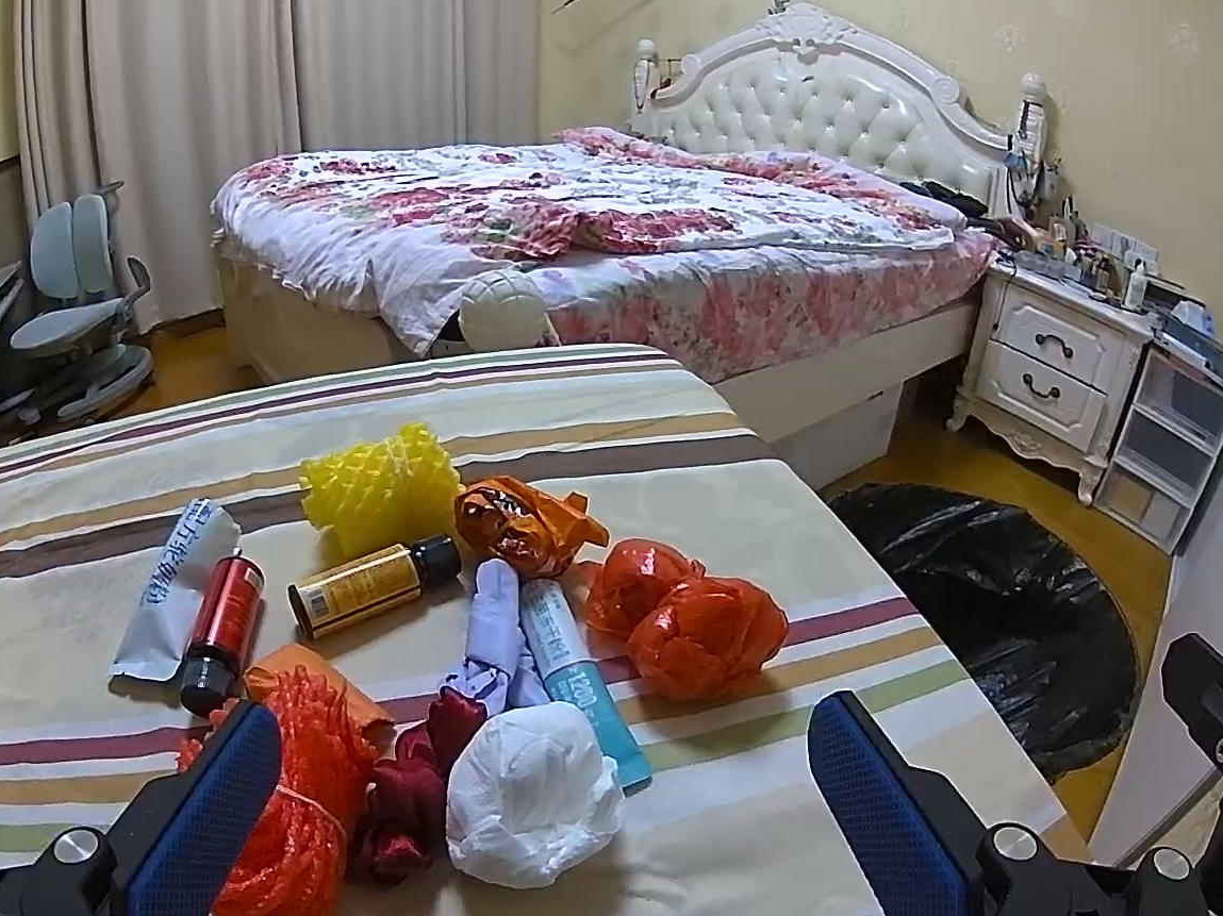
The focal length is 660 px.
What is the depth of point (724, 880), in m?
0.167
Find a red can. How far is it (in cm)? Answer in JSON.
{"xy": [222, 634], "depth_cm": 22.5}
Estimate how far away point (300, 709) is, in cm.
17.5
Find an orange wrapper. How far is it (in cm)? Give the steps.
Pixel: (507, 518)
Edge pixels: (455, 513), (584, 545)
Size in the image = √((584 − 455)² + (545 − 513)²) = 133 px
Real size ≈ 5.2 cm
Distance from the camera = focal length × real size / size in the image = 660 × 5.2 / 133 = 25.8 cm
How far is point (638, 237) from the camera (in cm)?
85.2
